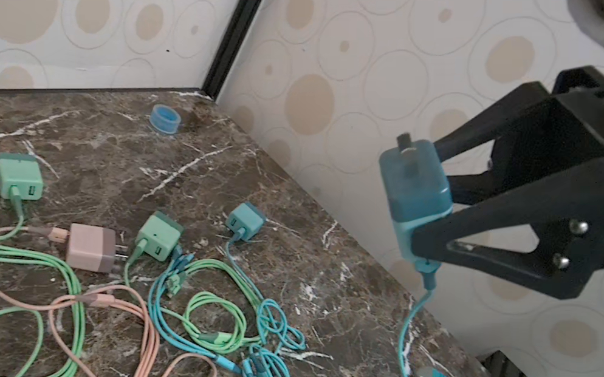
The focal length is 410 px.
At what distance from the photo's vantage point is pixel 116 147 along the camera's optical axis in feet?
1.806

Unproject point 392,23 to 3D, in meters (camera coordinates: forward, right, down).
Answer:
(0.751, 0.135, -0.243)

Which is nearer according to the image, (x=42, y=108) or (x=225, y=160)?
(x=42, y=108)

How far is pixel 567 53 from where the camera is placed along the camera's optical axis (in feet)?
2.172

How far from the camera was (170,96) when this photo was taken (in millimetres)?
754

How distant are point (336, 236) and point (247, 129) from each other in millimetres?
326

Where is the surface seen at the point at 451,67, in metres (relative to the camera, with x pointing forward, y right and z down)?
(0.724, 0.218, -0.167)

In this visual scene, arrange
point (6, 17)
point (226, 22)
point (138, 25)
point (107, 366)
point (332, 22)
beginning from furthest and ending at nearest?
point (226, 22) > point (332, 22) > point (138, 25) > point (6, 17) > point (107, 366)

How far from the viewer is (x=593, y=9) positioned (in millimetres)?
186

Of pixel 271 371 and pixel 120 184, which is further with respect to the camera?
pixel 120 184

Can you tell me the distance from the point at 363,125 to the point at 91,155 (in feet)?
1.574

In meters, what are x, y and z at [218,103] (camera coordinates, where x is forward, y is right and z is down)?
(0.929, -0.193, -0.176)

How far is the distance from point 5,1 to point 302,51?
1.644 ft

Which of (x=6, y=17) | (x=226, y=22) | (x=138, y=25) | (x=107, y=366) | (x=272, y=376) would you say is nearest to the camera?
(x=107, y=366)

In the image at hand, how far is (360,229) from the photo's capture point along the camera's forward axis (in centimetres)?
82.7

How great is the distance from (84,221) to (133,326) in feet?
0.442

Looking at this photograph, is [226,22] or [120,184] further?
[226,22]

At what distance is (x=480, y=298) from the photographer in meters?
0.750

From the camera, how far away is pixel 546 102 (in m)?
0.238

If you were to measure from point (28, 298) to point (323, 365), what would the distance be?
330mm

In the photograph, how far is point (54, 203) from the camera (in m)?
0.412

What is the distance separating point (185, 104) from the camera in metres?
0.768

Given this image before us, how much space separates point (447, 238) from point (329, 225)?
1.699 feet
